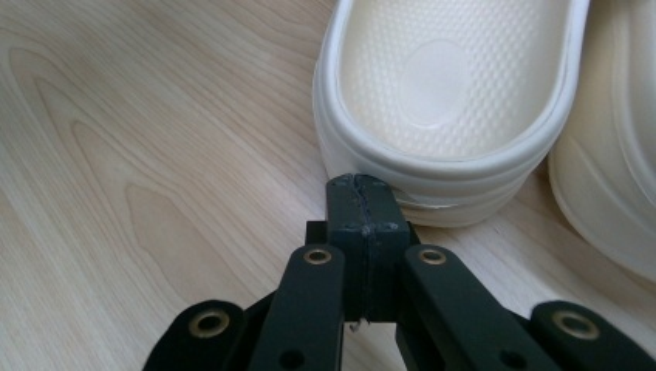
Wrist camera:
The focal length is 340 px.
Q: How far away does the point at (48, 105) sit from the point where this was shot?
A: 191 millimeters
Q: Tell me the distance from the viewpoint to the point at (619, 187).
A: 98 millimeters
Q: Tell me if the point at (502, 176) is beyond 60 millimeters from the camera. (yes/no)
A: yes
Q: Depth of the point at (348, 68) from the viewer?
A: 110 millimeters
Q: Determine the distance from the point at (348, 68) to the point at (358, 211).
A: 51 millimeters
